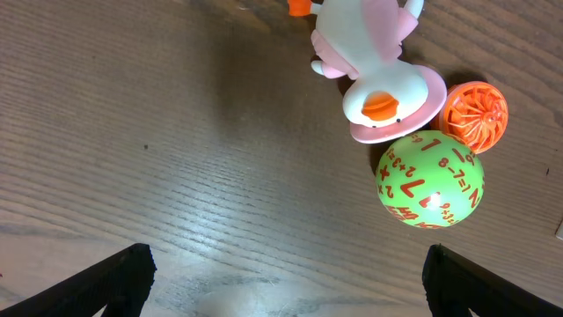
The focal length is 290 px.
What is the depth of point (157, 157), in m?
0.21
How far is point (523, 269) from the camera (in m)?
0.26
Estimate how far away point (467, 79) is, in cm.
22.0
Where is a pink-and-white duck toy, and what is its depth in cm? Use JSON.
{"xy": [396, 95], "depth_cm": 16.7}
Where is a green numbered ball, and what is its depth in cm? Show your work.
Pixel: (428, 173)
Edges: (393, 144), (466, 217)
Size in pixels = sqrt((466 - 393)**2 + (217 - 144)**2) = 103 px
Real size ~ 6.1 cm
Distance from the camera = focal length * real size / size in pixels = 290 * 6.1 / 103 = 17.2 cm
